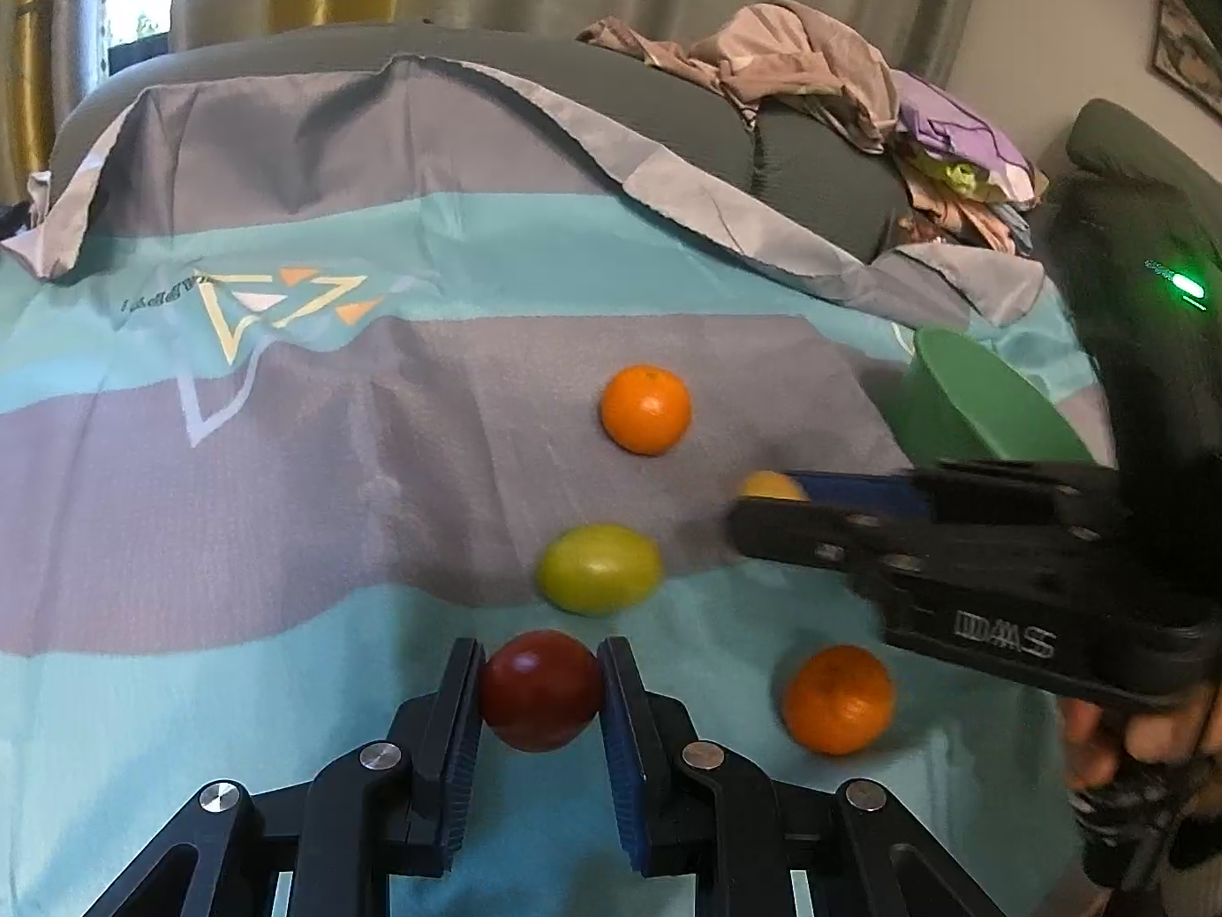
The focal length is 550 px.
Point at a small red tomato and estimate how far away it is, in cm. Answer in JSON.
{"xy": [539, 690], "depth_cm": 10.2}
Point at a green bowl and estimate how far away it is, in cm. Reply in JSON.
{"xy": [1006, 415], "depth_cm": 32.3}
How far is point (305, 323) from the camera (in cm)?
29.2
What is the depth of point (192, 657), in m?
0.16
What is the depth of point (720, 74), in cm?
45.6
